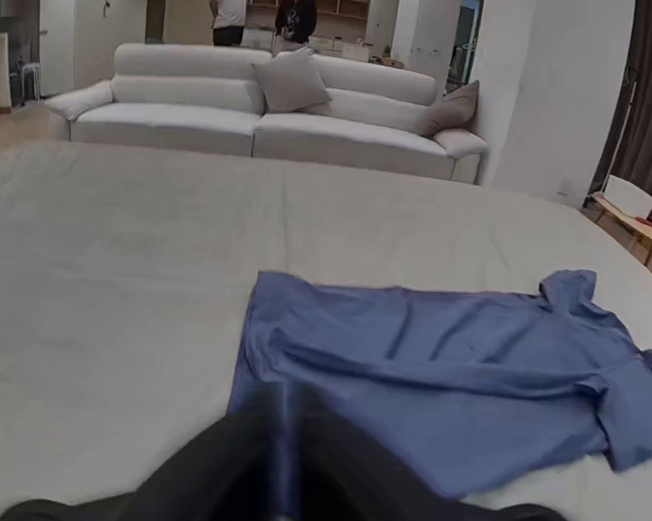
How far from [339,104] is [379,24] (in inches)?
150.11

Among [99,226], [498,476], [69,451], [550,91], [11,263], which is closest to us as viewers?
[69,451]

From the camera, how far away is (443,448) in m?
0.333

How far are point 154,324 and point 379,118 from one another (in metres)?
2.192

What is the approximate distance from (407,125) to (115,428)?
2.379m

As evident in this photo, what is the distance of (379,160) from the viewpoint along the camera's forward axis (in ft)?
6.297

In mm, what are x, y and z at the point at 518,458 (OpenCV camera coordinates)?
(217, 222, 328)

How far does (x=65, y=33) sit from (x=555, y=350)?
536.1 cm

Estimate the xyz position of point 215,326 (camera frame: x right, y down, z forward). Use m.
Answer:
(-0.133, 0.083, 0.419)

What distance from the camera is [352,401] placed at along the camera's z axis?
1.196 feet

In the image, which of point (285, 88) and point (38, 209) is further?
point (285, 88)

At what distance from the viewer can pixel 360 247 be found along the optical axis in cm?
64.2

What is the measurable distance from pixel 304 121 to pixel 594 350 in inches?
73.50

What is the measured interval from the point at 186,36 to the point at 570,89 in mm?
7094

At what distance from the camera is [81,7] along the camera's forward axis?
3.035 metres

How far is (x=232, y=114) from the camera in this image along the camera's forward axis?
2.054 m

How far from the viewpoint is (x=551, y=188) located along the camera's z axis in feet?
6.333

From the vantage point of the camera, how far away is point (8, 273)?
1.290 feet

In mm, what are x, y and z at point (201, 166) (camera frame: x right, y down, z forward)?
(-318, -240, 858)

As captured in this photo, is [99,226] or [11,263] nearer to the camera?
[11,263]

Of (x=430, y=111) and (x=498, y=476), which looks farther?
(x=430, y=111)

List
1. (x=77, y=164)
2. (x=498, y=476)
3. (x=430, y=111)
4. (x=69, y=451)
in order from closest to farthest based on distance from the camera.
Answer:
(x=69, y=451) < (x=498, y=476) < (x=77, y=164) < (x=430, y=111)

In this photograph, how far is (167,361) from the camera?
0.359 metres
